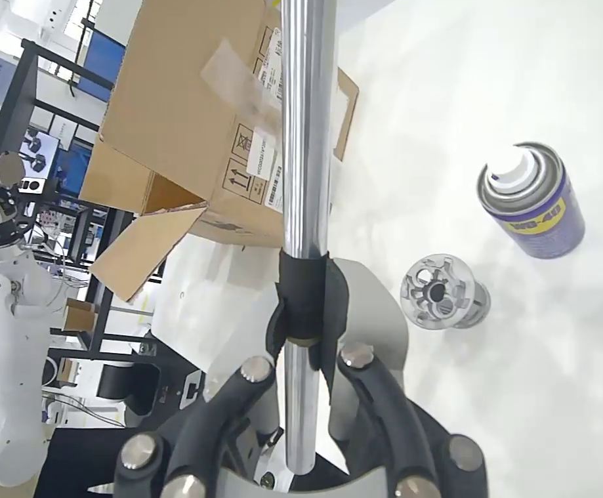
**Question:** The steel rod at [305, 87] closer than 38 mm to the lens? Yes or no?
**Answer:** no

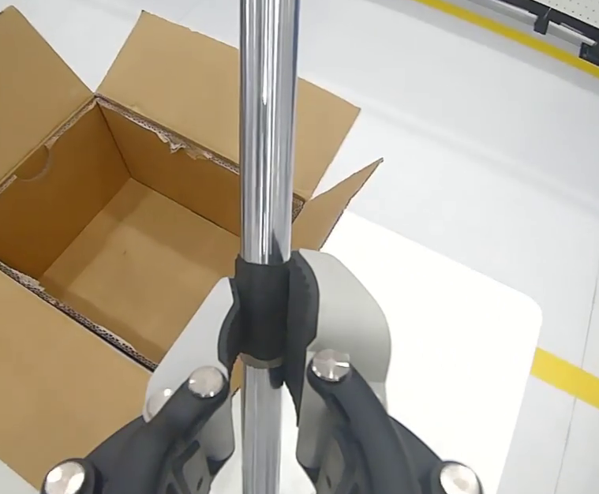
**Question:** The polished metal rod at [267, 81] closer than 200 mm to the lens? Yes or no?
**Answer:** yes

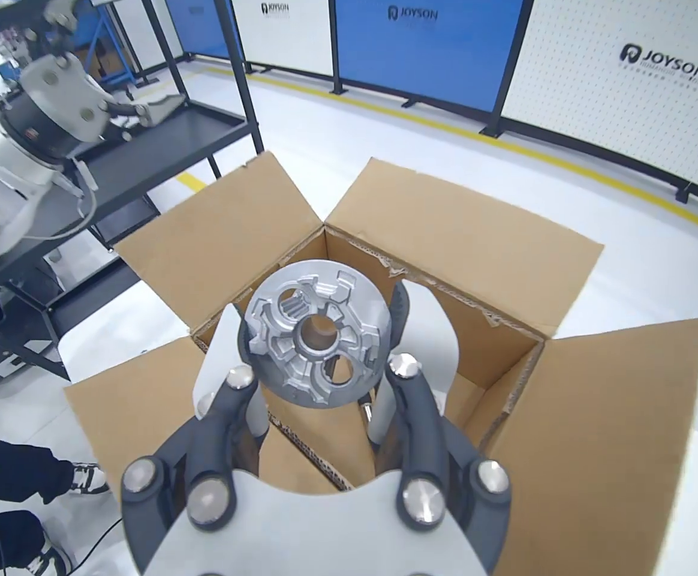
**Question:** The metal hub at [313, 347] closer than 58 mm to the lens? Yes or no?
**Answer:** no

